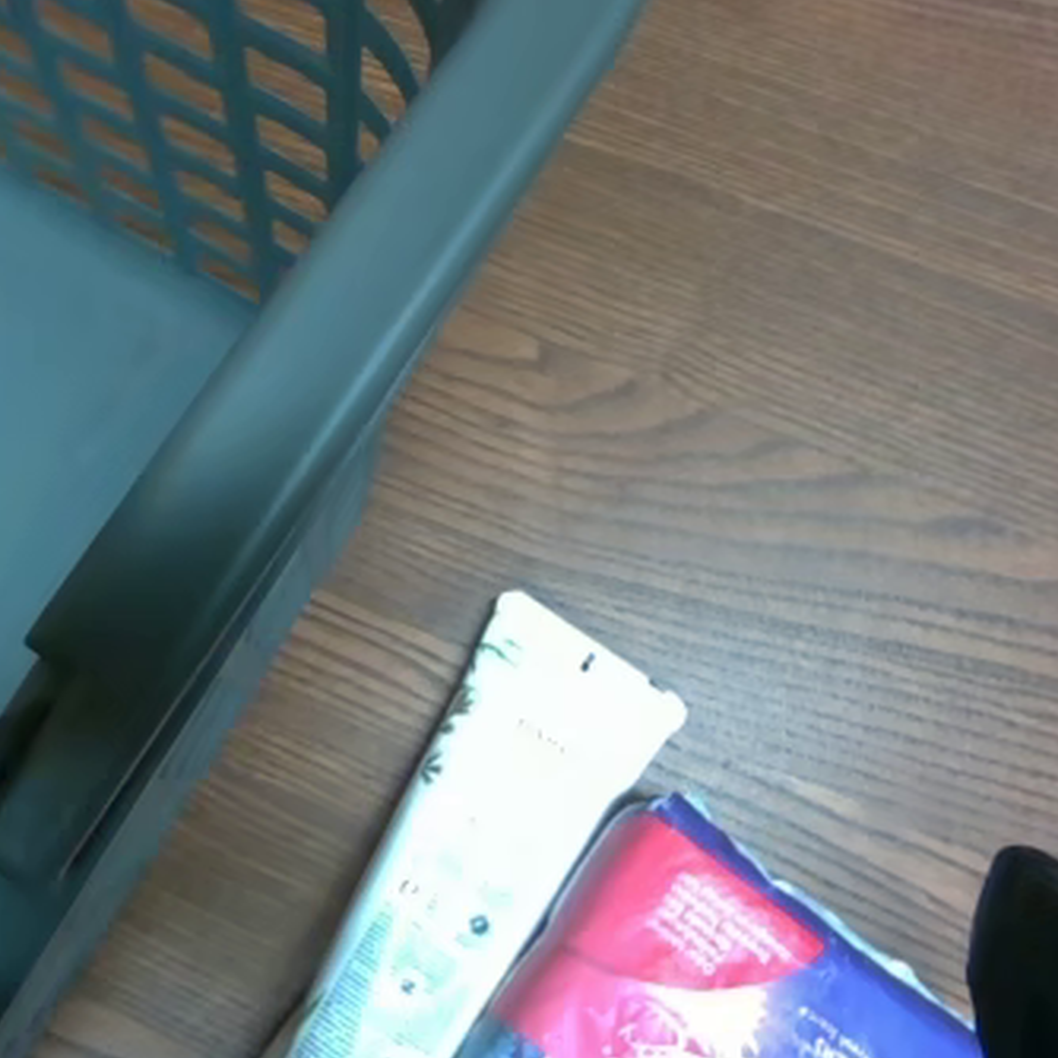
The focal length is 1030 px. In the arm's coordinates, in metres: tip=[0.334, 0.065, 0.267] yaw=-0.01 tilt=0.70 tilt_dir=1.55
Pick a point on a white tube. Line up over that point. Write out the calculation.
White tube: pixel (460, 872)
Where the gripper would land: (399, 825)
Offset right in the image ≈ 0.019 m
Offset up in the image ≈ -0.015 m
Image right, in the arm's axes = (cos(yaw), sin(yaw)) = (cos(-0.01), sin(-0.01)) = (1.000, -0.010)
Image up, in the arm's axes = (-sin(yaw), cos(yaw)) = (0.010, 1.000)
Move = offset right · image right + offset up · image up = 0.019 · (1.000, -0.010) + (-0.015) · (0.010, 1.000) = (0.019, -0.015) m
New position = tip + move = (0.334, 0.065) + (0.019, -0.015) = (0.353, 0.050) m
Distance to move = √(0.019² + (-0.015)²) = 0.024 m
Lined up before moving (within 0.02 m)? 0.024 ≥ 0.02, so no
